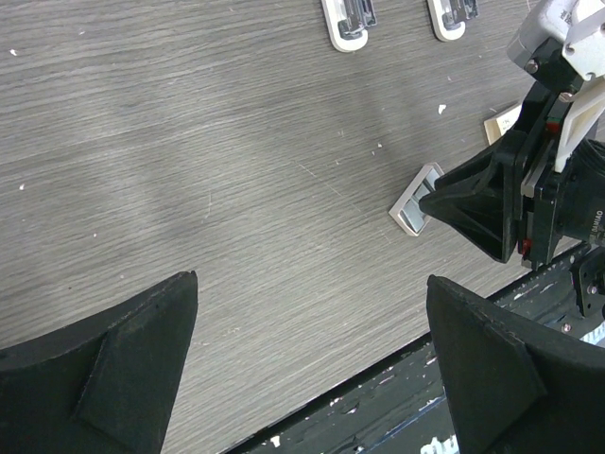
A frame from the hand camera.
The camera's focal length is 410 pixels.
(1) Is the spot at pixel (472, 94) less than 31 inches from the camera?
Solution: yes
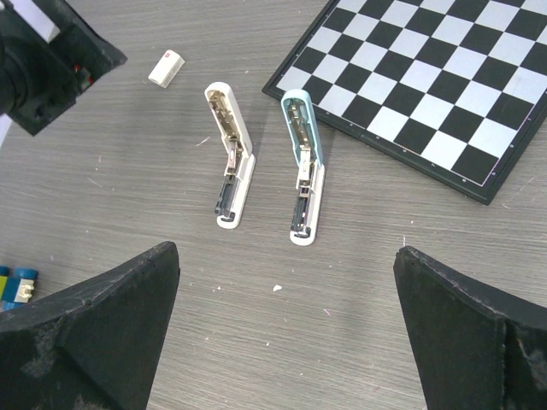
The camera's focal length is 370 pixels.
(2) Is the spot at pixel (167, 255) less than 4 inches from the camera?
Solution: no
